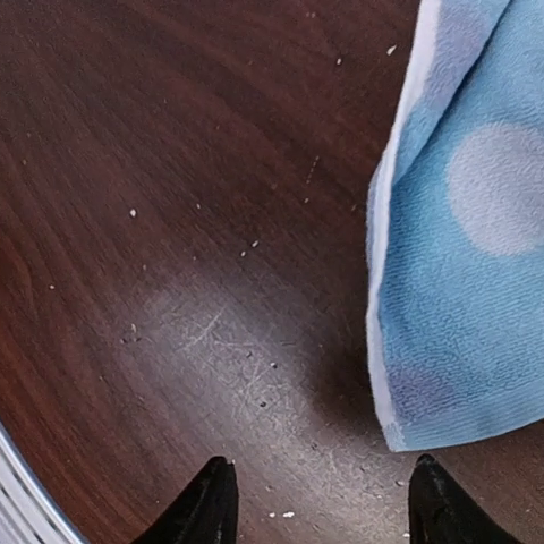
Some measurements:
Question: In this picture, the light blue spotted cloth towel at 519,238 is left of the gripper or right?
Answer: right

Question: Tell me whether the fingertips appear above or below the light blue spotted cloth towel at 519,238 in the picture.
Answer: below

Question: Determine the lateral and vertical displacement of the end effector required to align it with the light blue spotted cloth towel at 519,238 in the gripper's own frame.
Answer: right by 6.8 cm; up by 4.9 cm

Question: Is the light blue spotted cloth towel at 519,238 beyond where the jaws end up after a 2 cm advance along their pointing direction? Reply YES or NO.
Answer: YES

